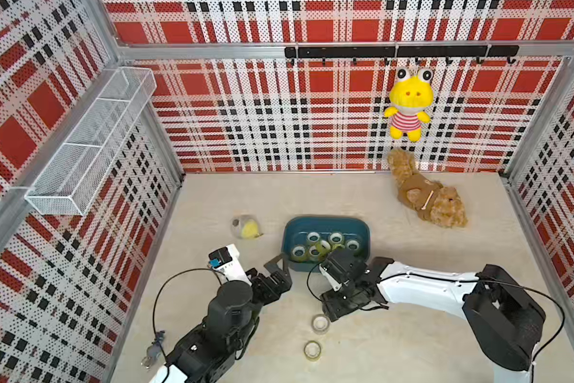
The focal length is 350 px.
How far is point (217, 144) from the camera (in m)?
1.200
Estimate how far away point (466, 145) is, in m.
1.209
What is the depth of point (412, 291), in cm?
58.9
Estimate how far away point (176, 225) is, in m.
1.109
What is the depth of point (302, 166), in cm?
129.0
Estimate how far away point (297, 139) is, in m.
1.195
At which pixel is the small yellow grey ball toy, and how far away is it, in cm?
(248, 227), 102.8 cm
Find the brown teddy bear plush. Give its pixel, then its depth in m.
(435, 203), 1.043 m
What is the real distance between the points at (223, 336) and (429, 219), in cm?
71.2
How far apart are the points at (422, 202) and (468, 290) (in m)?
0.542
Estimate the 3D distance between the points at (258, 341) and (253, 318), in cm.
27.7
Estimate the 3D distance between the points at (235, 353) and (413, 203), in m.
0.639
